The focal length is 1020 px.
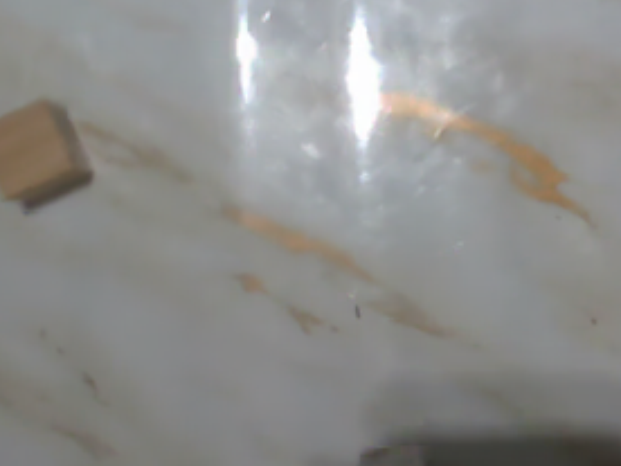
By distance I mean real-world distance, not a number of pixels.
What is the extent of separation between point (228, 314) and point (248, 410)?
0.135ft

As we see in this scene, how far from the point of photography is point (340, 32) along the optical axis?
42.7 cm

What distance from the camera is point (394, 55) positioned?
0.426 m

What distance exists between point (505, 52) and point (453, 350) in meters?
0.127

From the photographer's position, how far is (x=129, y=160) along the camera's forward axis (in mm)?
434

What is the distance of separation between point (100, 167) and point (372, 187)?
4.47 inches

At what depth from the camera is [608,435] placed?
0.420 meters

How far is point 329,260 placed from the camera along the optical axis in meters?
0.429

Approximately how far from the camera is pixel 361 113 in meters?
0.427

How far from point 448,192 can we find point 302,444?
0.400 ft

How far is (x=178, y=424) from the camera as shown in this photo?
1.417 ft

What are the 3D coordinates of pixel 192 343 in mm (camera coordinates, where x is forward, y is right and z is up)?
(432, -49, -46)

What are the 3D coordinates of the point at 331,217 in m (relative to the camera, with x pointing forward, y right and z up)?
(0.429, 0.009, 0.007)

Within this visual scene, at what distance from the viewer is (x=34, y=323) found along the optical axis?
436 mm

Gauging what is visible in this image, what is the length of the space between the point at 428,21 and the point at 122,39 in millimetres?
128

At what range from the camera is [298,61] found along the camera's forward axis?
1.407ft

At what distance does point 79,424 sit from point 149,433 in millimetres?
29

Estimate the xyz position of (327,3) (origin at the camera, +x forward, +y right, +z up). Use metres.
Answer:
(0.428, 0.007, 0.096)
